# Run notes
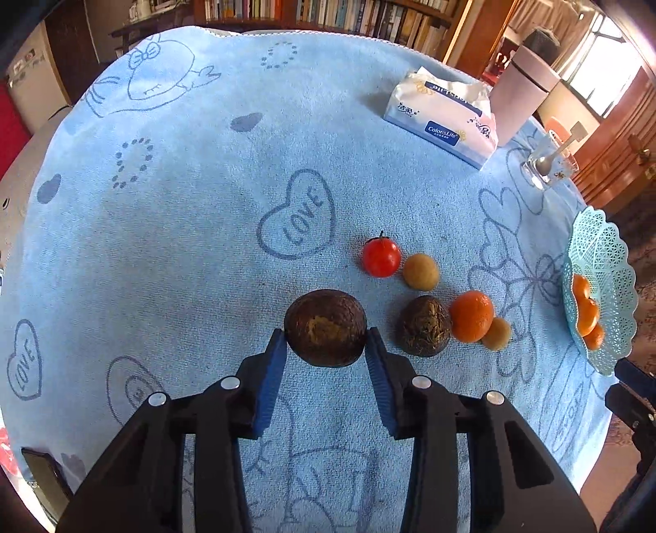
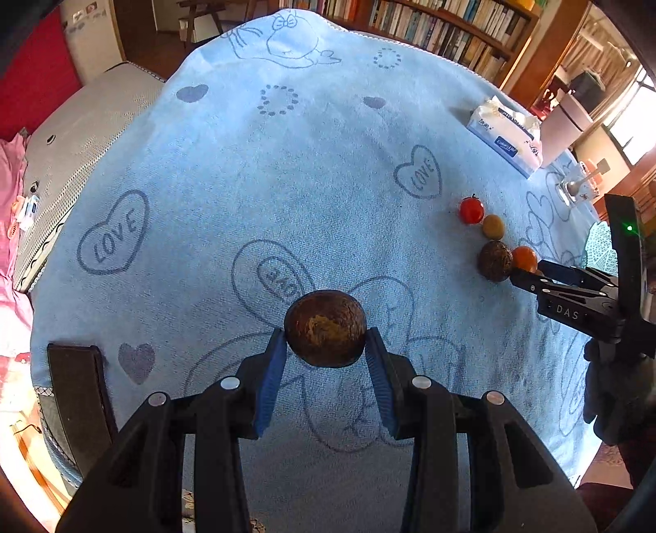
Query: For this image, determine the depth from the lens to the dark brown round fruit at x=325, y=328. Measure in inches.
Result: 4.4 in
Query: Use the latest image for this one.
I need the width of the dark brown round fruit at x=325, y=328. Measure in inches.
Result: 1.5 in
